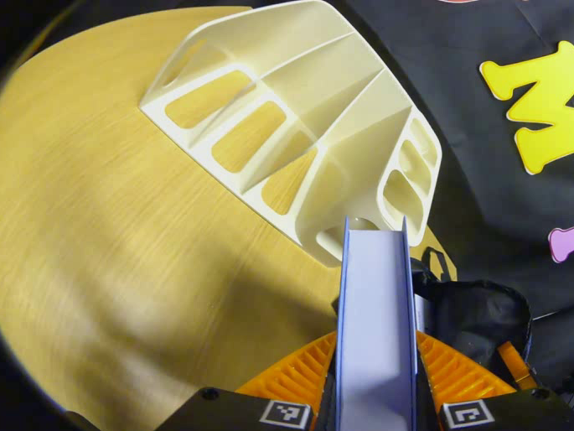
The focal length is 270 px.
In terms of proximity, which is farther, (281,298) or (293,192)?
(293,192)

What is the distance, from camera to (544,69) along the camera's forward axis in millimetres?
281

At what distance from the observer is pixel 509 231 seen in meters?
0.55

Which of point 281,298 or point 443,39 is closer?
point 281,298

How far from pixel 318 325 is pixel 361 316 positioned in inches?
8.54

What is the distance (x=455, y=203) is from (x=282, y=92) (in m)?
0.54

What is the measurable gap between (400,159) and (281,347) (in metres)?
0.32

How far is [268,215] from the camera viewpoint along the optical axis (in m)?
0.33

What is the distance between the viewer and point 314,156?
429 mm

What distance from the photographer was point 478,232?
0.62 metres

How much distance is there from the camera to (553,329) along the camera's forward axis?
0.46 meters

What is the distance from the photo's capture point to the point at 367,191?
0.27m

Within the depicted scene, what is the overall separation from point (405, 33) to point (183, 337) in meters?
0.67

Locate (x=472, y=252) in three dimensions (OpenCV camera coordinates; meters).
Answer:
(0.577, 0.136, 0.681)

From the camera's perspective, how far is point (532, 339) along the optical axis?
0.51 m

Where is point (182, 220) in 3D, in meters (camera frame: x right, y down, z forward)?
(-0.108, 0.005, 0.254)

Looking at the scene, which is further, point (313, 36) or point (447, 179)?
point (447, 179)
